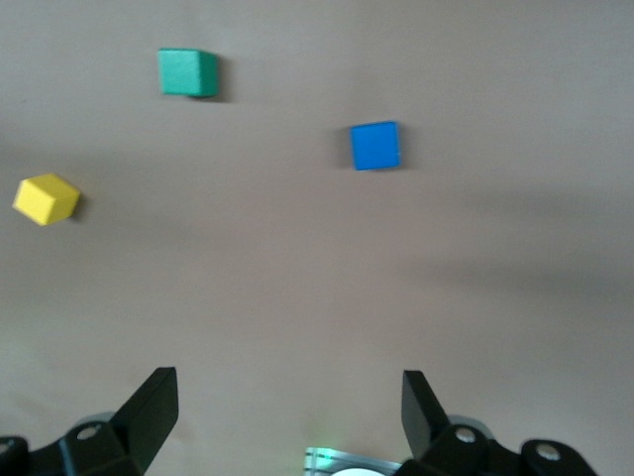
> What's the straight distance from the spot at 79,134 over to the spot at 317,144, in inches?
13.3 inches
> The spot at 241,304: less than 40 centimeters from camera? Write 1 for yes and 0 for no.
0
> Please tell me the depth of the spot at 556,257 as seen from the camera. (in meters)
0.484 meters
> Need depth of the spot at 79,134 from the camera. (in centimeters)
53.4 centimeters
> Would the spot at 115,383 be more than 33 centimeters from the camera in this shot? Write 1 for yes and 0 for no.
1
